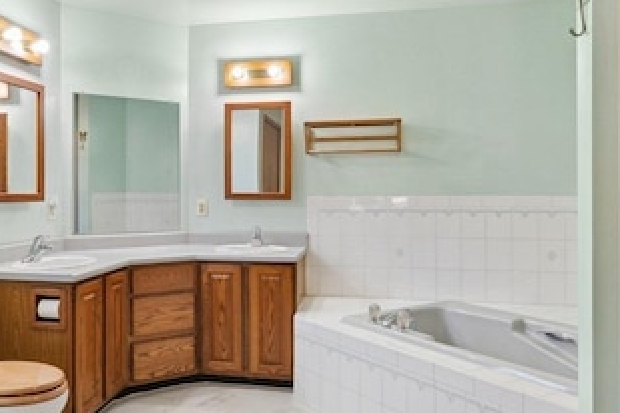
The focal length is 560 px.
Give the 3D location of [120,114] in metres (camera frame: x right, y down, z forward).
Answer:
(-1.27, -0.61, 3.55)

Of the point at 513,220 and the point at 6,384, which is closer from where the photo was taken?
the point at 6,384

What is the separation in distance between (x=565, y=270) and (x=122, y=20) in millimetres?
3179

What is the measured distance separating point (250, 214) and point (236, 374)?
3.45 ft

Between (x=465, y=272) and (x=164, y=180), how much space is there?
203 centimetres

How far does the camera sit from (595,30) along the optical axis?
1725 millimetres

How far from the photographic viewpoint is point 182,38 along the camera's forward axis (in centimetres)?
378

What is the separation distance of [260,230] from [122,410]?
1385 mm

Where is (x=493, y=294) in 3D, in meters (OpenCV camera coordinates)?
(1.09, 0.53, 3.61)

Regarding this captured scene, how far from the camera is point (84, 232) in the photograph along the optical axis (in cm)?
340

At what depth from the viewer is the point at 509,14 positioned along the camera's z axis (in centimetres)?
361

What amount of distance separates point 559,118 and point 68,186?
3.05 m

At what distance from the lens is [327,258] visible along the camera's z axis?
3738mm

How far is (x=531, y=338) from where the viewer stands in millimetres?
3172

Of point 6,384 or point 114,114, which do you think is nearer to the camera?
point 6,384

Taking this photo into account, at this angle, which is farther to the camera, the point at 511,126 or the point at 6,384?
the point at 511,126

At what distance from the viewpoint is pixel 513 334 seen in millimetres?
3216

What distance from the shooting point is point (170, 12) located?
3.53m

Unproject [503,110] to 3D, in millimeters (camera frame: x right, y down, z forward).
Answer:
(1175, -604, 3633)

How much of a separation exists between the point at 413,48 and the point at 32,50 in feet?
7.64

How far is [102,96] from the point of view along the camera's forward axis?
3482 millimetres
